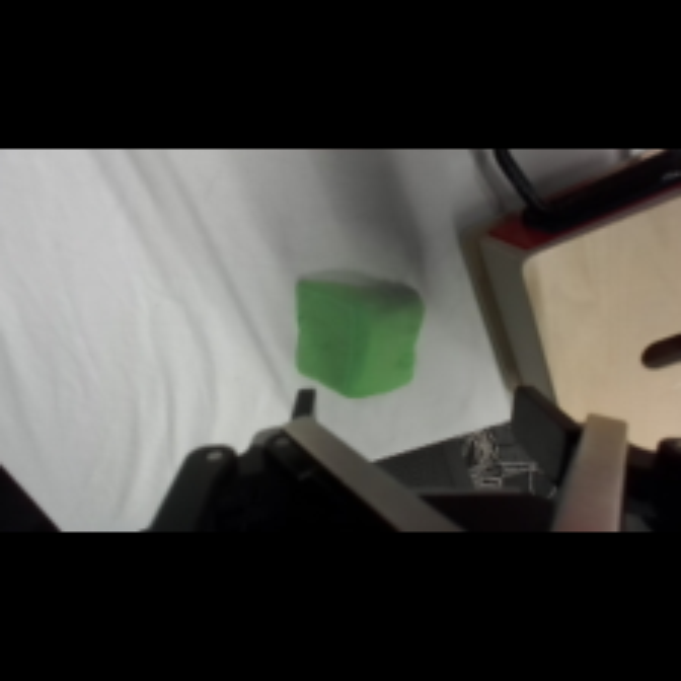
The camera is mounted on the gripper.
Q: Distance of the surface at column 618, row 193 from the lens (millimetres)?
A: Around 198 millimetres.
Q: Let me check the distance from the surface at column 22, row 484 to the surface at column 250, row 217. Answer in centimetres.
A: About 37.3 centimetres, straight-line.
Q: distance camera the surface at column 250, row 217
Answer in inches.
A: Looks like 10.7 inches.
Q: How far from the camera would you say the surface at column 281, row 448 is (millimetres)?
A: The surface at column 281, row 448 sits about 104 millimetres away.
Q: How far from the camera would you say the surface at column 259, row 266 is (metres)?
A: The depth is 0.287 metres.
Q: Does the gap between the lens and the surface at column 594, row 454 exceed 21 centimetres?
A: No
